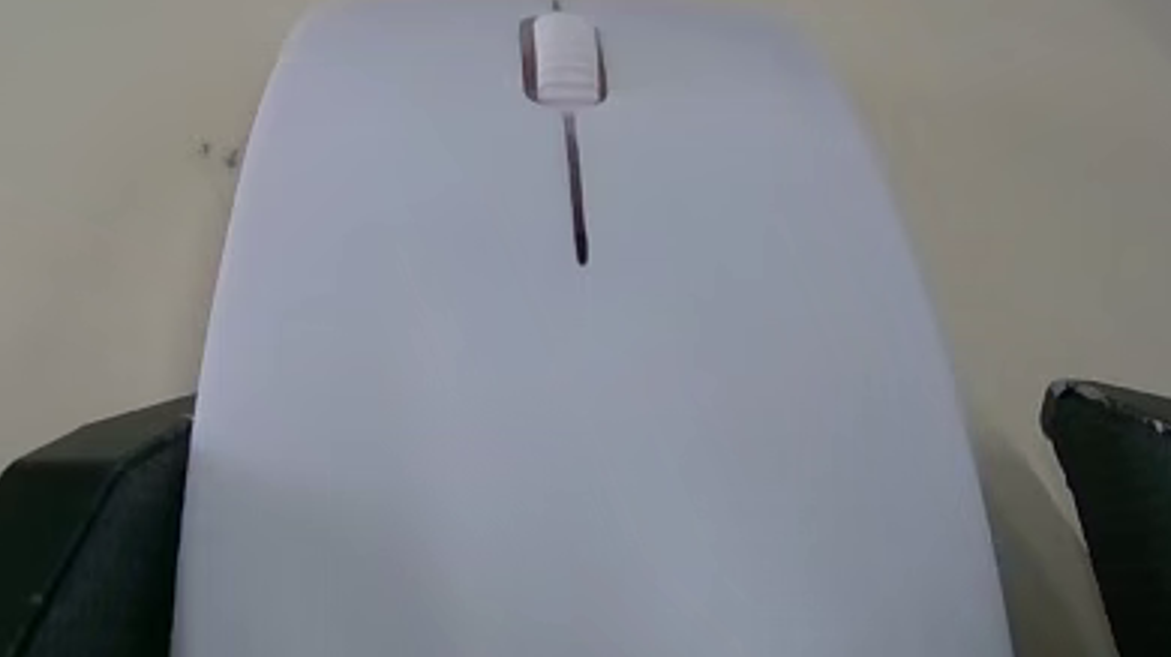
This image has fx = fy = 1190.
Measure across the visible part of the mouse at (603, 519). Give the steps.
Real size ≈ 5.5 cm
Endpoints: (184, 519), (986, 519)
Size in the image = 986 - 184 = 802 px
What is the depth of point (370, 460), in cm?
8.0
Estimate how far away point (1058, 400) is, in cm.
10.1
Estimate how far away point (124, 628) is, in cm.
7.3
